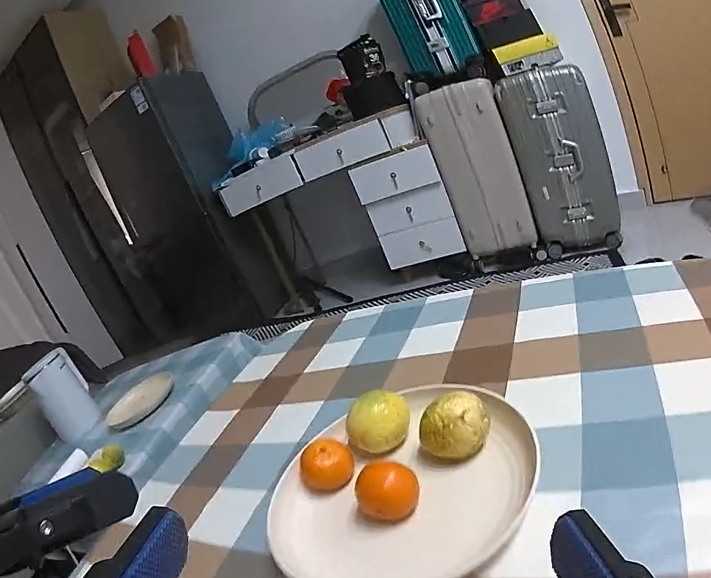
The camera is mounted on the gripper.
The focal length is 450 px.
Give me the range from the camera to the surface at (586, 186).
Approximately 156.2 cm.
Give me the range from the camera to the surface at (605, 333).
Approximately 38.4 cm.
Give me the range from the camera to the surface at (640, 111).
Approximately 179.2 cm.
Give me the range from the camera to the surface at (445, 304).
Approximately 57.7 cm.
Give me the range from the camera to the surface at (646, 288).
Approximately 42.4 cm.
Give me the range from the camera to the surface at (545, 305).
Approximately 47.7 cm.
